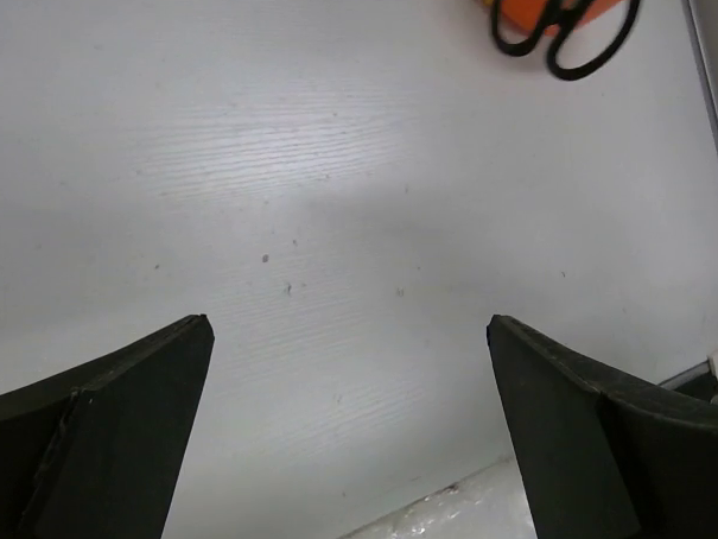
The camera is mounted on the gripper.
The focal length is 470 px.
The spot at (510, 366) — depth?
roughly 5.1 inches

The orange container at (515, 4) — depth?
roughly 16.0 inches

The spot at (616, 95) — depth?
roughly 19.4 inches

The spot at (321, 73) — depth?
roughly 14.2 inches

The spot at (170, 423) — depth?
roughly 4.7 inches

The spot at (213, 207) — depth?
roughly 12.5 inches

